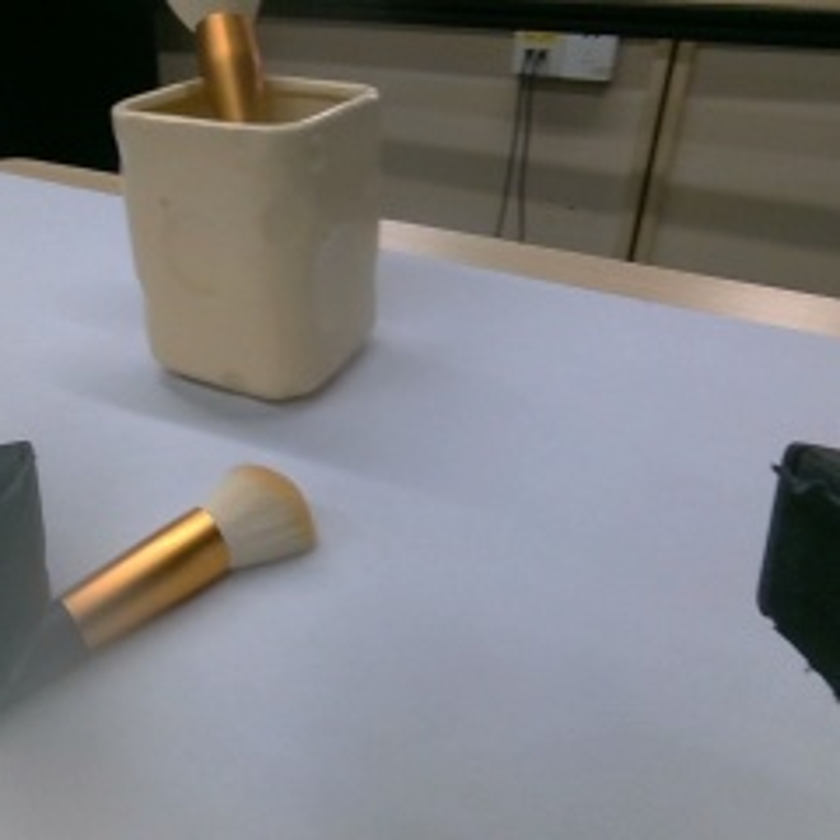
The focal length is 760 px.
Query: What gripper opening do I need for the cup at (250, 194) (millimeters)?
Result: roughly 94 mm
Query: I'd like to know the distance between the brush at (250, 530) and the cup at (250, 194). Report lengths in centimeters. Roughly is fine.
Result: roughly 11 cm
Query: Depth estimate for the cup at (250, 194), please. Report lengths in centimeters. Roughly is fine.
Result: roughly 25 cm
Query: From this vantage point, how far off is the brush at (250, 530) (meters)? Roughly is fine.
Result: roughly 0.22 m
